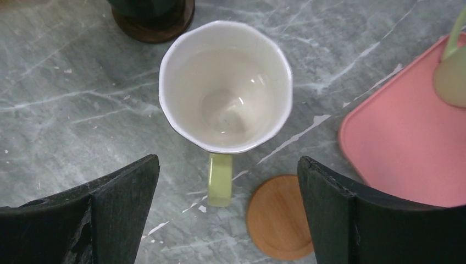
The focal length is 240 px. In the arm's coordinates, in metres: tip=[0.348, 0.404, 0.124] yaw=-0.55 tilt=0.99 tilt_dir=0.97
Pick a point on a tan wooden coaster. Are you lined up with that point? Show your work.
Tan wooden coaster: at (276, 216)
Spot straight below the gripper: (227, 160)
Offset right in the image ~ 0.054 m
Offset up in the image ~ -0.061 m
Image right, in the arm's axes = (cos(yaw), sin(yaw)) = (cos(-0.55), sin(-0.55)) = (0.853, -0.523)
Image up, in the arm's axes = (-sin(yaw), cos(yaw)) = (0.523, 0.853)
Move = offset right * image right + offset up * image up = 0.054 * (0.853, -0.523) + (-0.061) * (0.523, 0.853) = (0.014, -0.080) m
New position = tip + move = (0.348, 0.404) + (0.014, -0.080) = (0.362, 0.324) m
Length of the move = sqrt(0.014**2 + (-0.080)**2) = 0.081 m
Lined up (within 0.02 m)? 0.081 >= 0.02, so no
